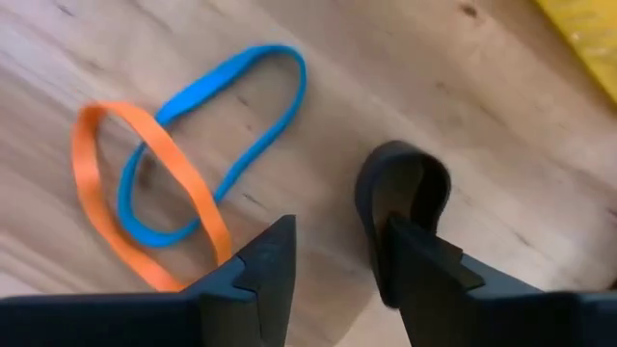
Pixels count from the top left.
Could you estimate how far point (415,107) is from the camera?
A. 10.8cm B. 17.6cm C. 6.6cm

A. 10.8cm

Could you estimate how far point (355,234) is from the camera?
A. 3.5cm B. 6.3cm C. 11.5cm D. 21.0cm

C. 11.5cm

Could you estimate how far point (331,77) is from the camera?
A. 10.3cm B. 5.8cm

A. 10.3cm

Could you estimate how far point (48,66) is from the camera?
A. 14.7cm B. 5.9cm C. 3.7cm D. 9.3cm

D. 9.3cm

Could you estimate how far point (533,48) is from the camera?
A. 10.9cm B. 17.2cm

A. 10.9cm

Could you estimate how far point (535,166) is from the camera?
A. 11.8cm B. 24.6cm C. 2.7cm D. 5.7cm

A. 11.8cm

